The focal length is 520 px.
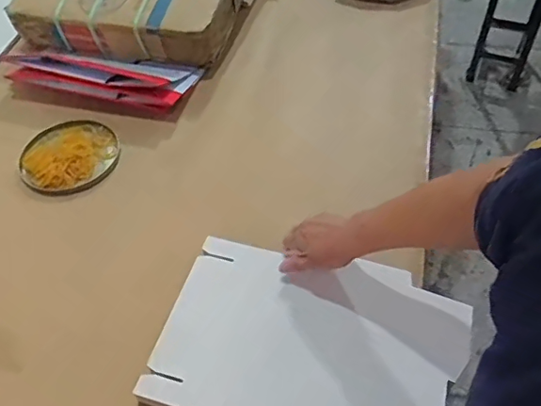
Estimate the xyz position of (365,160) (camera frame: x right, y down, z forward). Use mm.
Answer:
(230, -103, 1264)

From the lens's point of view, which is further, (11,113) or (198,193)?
(198,193)

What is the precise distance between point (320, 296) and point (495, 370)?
41.6 centimetres

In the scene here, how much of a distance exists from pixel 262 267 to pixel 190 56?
54.6cm

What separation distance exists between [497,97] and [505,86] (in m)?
0.157

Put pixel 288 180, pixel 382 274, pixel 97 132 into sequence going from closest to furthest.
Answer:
pixel 382 274, pixel 97 132, pixel 288 180

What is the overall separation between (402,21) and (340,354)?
81.8 cm

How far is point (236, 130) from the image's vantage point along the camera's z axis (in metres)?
1.309

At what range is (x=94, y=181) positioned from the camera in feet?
2.988

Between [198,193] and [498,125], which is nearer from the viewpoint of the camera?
[198,193]

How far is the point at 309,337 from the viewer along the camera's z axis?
660 millimetres

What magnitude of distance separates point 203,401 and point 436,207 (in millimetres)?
351

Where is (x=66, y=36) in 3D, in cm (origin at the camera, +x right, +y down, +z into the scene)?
(-43.5, -35.5, 112.3)

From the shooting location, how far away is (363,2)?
3.944 feet

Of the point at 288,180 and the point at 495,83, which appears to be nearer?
the point at 288,180

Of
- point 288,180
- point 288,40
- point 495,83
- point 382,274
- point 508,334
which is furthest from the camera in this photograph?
point 495,83

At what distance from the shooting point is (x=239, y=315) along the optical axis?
26.92 inches

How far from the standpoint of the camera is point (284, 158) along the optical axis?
4.350 ft

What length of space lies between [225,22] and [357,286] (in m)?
0.666

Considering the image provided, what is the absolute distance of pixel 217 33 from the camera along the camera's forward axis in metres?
1.074

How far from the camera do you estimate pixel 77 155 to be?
924mm

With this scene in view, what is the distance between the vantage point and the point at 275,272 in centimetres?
71.6

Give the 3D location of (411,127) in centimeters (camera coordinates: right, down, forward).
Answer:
(30.9, -16.5, 113.9)
